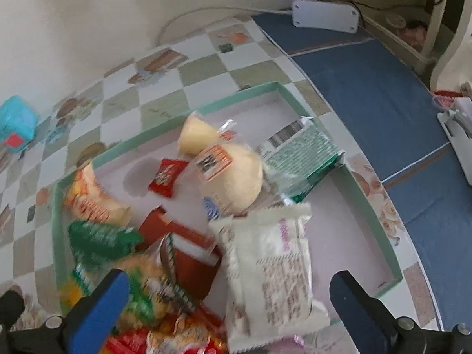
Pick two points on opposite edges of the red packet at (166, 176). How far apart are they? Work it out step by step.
Actual size ≈ 4.0 cm
Edges: (158, 194), (175, 159)
Size in the image = √((175 − 158)² + (194 − 159)²) = 39 px
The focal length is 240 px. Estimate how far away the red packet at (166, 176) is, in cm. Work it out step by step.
Depth = focal length × actual size / size in the image = 240 × 4.0 / 39 = 24.6 cm
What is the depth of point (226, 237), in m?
0.14
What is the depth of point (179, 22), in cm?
34.9
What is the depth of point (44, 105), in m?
0.37
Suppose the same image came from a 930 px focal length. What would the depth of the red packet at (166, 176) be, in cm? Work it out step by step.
Depth = focal length × actual size / size in the image = 930 × 4.0 / 39 = 95.4 cm
